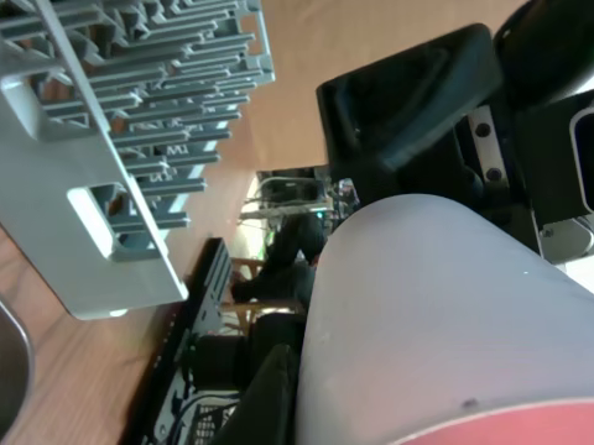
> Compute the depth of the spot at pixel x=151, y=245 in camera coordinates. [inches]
11.3 in from the camera.
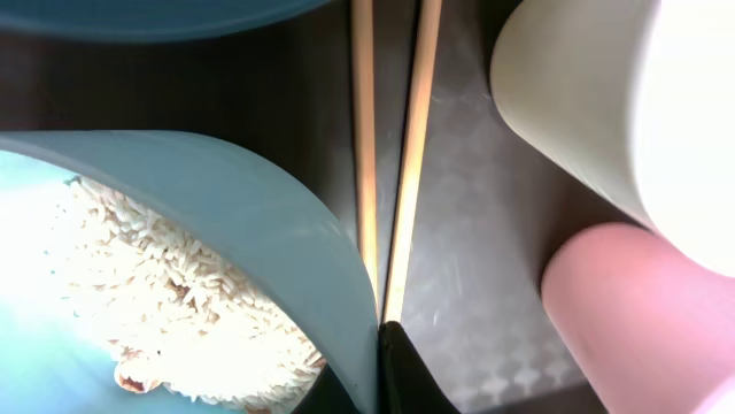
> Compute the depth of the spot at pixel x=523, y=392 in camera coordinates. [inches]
7.8 in from the camera.
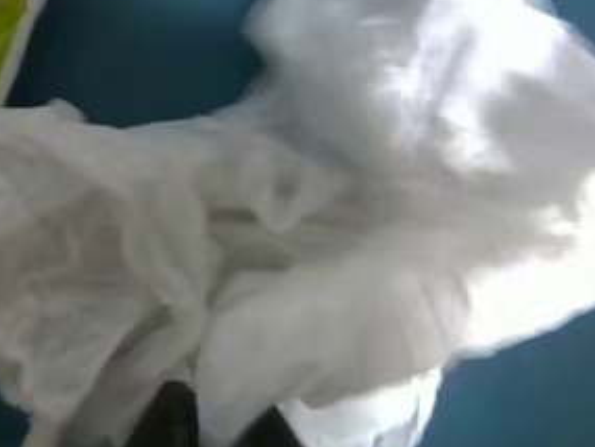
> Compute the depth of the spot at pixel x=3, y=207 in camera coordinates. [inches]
3.6 in from the camera.
